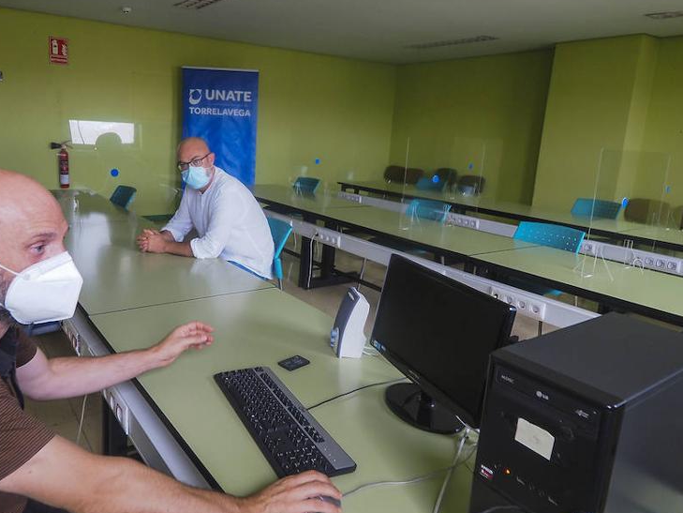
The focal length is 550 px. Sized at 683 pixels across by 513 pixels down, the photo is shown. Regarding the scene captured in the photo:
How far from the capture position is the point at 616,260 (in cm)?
412

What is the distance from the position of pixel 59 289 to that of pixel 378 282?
14.0ft

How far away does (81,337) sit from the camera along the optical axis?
72.2 inches

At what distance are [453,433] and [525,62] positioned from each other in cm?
755

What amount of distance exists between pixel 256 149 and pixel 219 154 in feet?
2.36

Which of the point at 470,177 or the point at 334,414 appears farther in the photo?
the point at 470,177

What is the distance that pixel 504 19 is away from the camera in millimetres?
5825

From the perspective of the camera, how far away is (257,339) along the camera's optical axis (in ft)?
5.76

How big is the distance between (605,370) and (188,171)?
2430 millimetres

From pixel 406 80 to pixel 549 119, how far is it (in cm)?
306

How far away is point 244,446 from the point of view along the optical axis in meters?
1.18

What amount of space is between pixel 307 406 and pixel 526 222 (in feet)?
9.67

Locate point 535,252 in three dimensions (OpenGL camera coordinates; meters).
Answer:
(1.14, 0.02, -3.54)

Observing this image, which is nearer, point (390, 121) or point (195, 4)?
point (195, 4)

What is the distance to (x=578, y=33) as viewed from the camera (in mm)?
6448

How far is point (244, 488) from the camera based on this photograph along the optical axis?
104 cm

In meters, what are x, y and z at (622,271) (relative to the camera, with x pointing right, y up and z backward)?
(1.47, -0.08, -3.20)

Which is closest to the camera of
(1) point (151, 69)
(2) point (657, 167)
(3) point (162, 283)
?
(3) point (162, 283)

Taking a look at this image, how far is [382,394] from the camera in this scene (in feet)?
4.86

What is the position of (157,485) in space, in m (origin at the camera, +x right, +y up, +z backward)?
(-0.33, -0.41, -0.94)

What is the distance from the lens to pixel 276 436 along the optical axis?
119 cm

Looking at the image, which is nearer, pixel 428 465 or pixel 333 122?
pixel 428 465

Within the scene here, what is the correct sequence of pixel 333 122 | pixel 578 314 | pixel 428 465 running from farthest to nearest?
pixel 333 122 → pixel 578 314 → pixel 428 465
